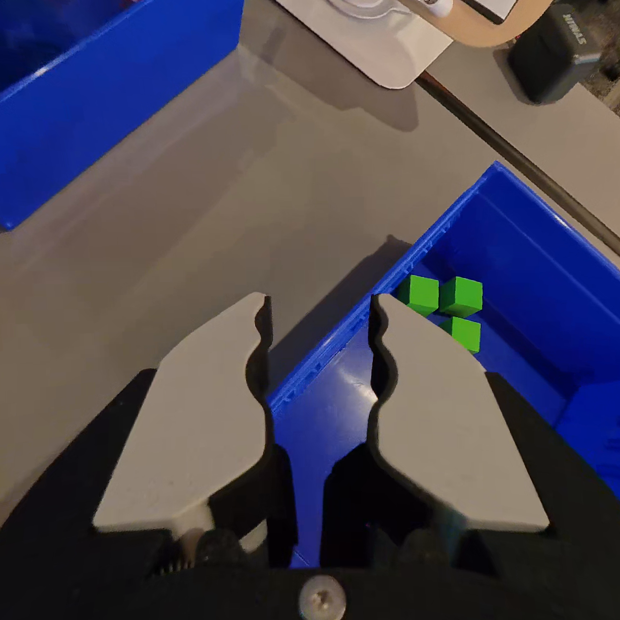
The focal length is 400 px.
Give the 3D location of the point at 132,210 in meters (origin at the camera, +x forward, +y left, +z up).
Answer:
(0.324, 0.139, 0.077)

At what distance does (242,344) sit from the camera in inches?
4.04

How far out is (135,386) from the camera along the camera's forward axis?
3.52 inches

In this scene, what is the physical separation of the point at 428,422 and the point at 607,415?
31.2cm

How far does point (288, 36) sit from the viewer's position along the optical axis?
415mm

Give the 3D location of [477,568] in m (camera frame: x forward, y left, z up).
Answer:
(0.059, -0.026, -0.040)

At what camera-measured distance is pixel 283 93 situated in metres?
0.391

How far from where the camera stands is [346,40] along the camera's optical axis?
1.389ft

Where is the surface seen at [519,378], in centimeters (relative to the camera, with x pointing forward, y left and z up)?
(34.3, -18.5, -6.1)

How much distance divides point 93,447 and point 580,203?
50.2cm

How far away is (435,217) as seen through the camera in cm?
38.2

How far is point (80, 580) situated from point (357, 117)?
42.0 cm

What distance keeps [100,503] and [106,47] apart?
0.935 feet

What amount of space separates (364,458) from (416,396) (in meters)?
0.229

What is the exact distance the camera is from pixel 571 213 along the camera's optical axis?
0.419 meters

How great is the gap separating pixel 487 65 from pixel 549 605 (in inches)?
21.56

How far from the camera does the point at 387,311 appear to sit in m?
0.116

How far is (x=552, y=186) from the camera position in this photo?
425 millimetres
